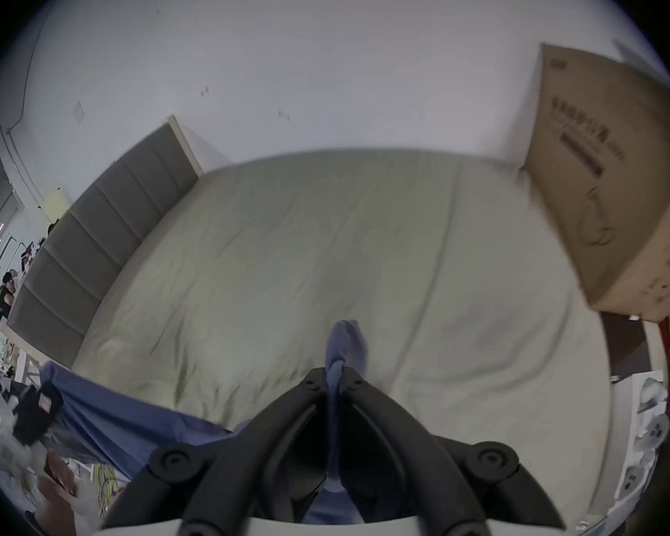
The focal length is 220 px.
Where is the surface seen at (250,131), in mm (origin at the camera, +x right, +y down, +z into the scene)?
(-358, -590, 795)

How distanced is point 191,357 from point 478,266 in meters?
0.580

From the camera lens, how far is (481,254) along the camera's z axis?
0.386 metres

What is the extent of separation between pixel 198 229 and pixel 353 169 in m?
0.532

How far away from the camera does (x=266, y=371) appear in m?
0.316

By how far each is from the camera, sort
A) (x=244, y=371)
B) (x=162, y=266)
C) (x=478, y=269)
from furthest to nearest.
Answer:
(x=162, y=266) > (x=478, y=269) > (x=244, y=371)

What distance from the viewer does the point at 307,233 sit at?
500 millimetres

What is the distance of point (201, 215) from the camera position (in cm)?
67.9

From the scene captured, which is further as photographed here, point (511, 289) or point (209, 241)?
point (209, 241)

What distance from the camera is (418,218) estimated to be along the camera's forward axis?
0.473 meters

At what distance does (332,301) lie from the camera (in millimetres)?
379

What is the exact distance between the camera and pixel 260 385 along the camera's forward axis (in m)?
0.303

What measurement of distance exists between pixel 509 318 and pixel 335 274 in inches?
12.86

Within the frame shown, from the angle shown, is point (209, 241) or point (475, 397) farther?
point (209, 241)

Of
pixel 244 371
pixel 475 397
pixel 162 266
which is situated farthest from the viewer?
pixel 162 266

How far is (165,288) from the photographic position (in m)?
0.485

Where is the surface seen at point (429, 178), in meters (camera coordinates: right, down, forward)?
(0.271, -0.261, 0.574)

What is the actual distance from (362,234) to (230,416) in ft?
1.392

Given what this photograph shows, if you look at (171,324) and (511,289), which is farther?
(171,324)

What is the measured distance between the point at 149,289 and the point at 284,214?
457 mm

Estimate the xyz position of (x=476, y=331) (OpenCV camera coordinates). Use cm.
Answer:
(22.5, 9.8, 29.8)

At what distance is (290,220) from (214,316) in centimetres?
29.2

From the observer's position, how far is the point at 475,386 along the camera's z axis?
0.248 m
